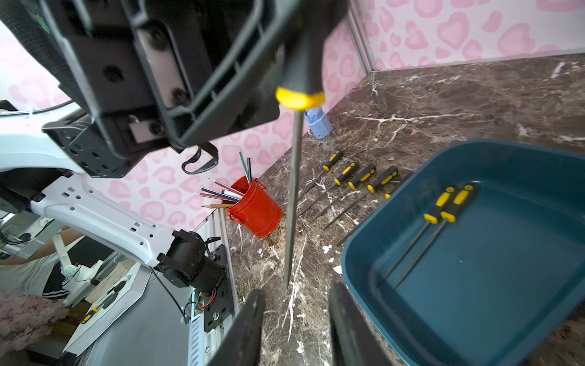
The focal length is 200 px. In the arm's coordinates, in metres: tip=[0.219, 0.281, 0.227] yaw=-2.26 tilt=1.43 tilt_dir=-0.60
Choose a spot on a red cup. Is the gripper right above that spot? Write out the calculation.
Red cup: pixel (257, 212)
Where the gripper would land: below the picture
Gap right in the picture ~ -0.189 m
Gap up in the picture ~ 0.291 m
Picture right, in the arm's axes = (cos(yaw), sin(yaw)) = (cos(-2.26), sin(-2.26)) = (-0.636, -0.772)
Picture up, in the arm's axes = (-sin(yaw), cos(yaw)) = (0.772, -0.636)
Move = gap right * picture right + gap up * picture up = -0.189 * (-0.636, -0.772) + 0.291 * (0.772, -0.636) = (0.345, -0.039) m
Goal = tip + move = (0.219, 0.281) + (0.345, -0.039) = (0.564, 0.242) m
Distance to move = sqrt(0.345**2 + (-0.039)**2) = 0.347 m
Lined up (within 0.02 m)? 0.347 >= 0.02, so no
